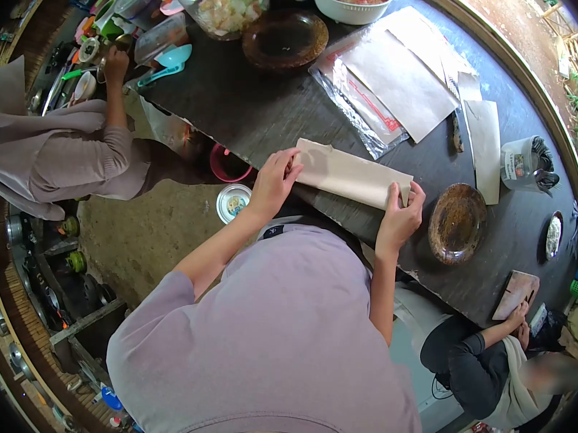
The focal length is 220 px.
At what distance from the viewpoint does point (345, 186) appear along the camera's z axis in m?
0.459

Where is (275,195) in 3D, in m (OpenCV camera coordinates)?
(-0.025, -0.039, 0.419)

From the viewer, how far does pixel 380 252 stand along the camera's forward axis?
1.352ft

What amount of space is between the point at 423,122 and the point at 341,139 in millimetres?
206

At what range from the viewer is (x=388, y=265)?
40.7 centimetres

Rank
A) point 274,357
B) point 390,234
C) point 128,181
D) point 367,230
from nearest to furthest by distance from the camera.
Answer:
1. point 274,357
2. point 390,234
3. point 367,230
4. point 128,181

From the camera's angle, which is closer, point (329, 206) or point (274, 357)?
point (274, 357)

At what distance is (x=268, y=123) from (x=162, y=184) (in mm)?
1368

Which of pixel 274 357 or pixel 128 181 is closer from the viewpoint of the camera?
pixel 274 357

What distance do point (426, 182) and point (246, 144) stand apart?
42.3cm

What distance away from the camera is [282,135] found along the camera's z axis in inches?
18.32

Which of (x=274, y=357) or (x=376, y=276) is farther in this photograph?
(x=376, y=276)

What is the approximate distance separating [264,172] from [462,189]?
1.482ft

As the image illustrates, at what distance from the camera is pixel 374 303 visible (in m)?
0.412

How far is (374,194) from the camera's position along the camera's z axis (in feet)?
1.474

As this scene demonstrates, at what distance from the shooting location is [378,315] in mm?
401

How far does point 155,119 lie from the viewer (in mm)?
864

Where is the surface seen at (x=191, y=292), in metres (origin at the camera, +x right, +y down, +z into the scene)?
(-0.166, 0.131, 0.336)

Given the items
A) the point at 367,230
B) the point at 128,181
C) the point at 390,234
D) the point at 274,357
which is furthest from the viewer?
the point at 128,181

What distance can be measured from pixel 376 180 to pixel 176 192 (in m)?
1.474

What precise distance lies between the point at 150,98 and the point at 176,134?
68.3 centimetres

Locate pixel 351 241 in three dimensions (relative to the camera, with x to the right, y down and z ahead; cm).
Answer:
(14.8, 6.0, 50.9)

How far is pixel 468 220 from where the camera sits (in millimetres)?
419
